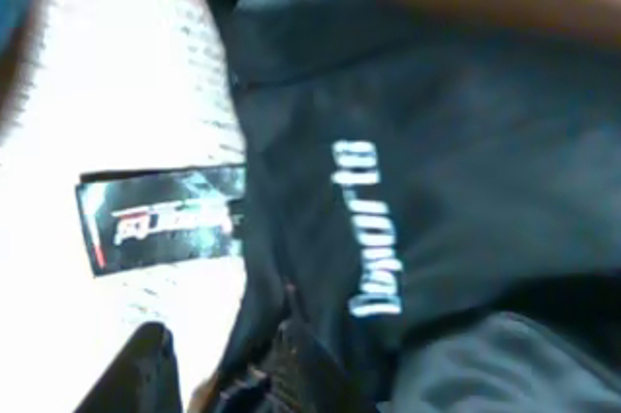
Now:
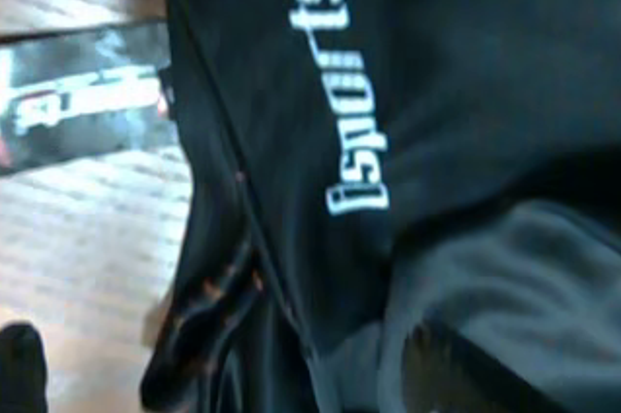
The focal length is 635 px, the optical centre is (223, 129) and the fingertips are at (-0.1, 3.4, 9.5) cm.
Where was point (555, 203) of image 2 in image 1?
[520, 315]
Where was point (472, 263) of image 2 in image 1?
[459, 358]
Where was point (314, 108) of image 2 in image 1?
[346, 239]
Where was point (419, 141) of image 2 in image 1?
[423, 266]
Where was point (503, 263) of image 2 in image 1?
[482, 359]
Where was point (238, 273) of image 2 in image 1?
[278, 359]
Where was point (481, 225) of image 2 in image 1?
[467, 328]
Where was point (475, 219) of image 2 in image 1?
[462, 324]
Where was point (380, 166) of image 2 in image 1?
[397, 282]
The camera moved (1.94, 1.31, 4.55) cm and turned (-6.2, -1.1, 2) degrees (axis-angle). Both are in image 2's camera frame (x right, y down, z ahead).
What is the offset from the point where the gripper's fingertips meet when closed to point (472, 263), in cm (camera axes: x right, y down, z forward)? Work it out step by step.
Same point in image 1: (459, 358)
Lens distortion: small, but there's too little parallax to triangulate reliably
Depth ≈ 14.3 cm
Right of the camera = (x − centre x) × depth / focal length = (472 − 223) × 14.3 / 635 = 5.6 cm
Down from the camera = (y − centre y) × depth / focal length = (263 − 129) × 14.3 / 635 = 3.0 cm
From the fingertips = (right, down, depth) − fingertips = (5.6, 3.0, 14.3) − (-0.1, 3.4, 9.5) = (5.7, -0.4, 4.8) cm
Between the fingers? no
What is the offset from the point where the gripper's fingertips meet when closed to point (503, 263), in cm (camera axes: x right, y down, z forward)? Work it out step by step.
Same point in image 1: (482, 359)
Lens distortion: small, but there's too little parallax to triangulate reliably
Depth ≈ 14.2 cm
Right of the camera = (x − centre x) × depth / focal length = (503 − 223) × 14.2 / 635 = 6.3 cm
Down from the camera = (y − centre y) × depth / focal length = (263 − 129) × 14.2 / 635 = 3.0 cm
From the fingertips = (right, down, depth) − fingertips = (6.3, 3.0, 14.2) − (-0.1, 3.4, 9.5) = (6.4, -0.4, 4.7) cm
Between the fingers? no
